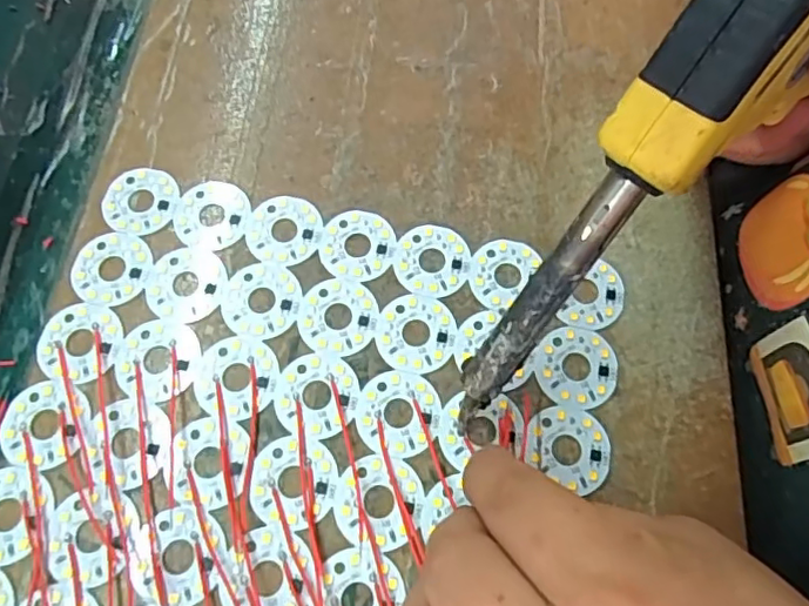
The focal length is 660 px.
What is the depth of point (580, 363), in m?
0.245
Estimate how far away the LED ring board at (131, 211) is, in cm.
27.3
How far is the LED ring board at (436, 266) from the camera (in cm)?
26.4
